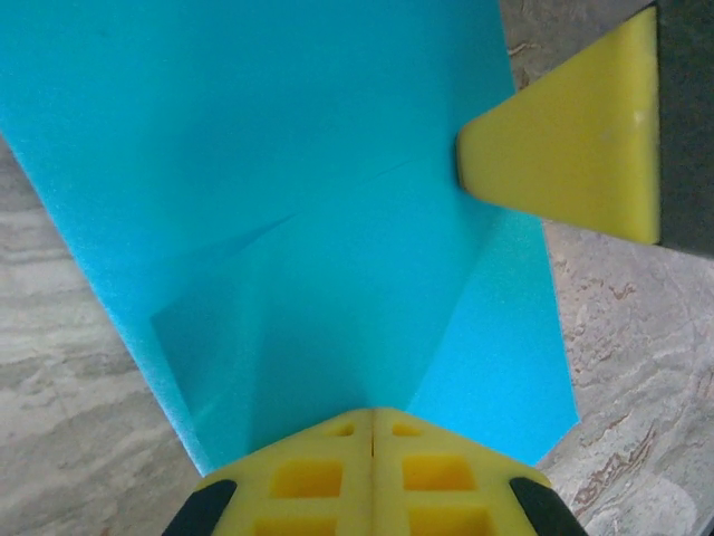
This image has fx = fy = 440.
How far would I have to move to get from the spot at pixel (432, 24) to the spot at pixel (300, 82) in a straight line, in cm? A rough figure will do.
3

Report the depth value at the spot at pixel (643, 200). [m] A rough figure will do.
0.07

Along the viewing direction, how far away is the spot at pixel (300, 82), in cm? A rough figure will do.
8

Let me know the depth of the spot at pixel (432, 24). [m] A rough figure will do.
0.09

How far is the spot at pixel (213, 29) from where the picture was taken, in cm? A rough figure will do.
7

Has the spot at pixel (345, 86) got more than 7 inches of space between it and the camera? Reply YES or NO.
NO

